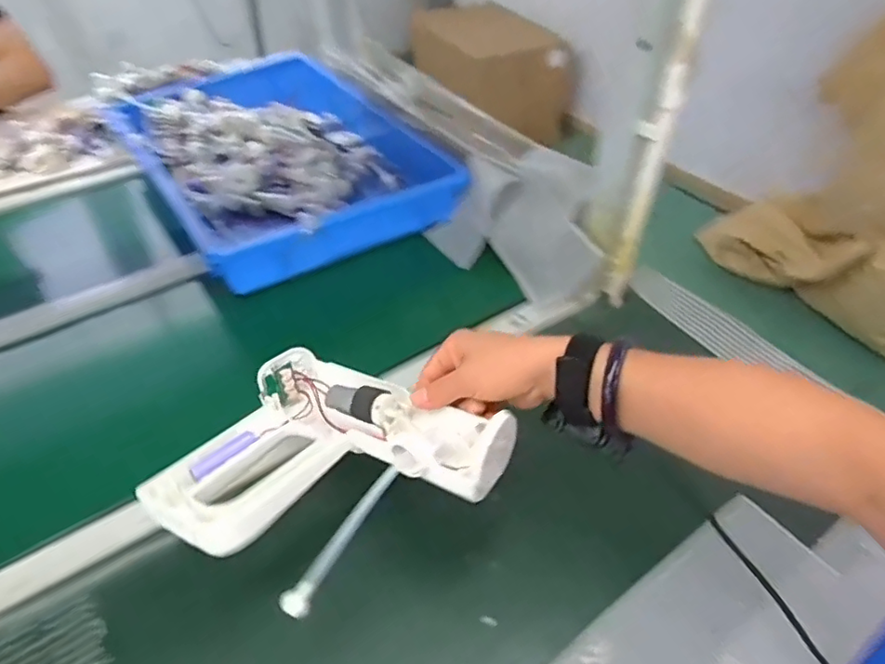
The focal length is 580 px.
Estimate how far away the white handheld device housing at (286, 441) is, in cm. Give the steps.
Endpoints: (292, 618), (504, 411)
True size ≈ 21.2 cm
Apparent size = √((504 − 292)² + (618 − 411)²) = 296 px
Depth = focal length × true size ÷ apparent size = 580 × 21.2 ÷ 296 = 41.5 cm
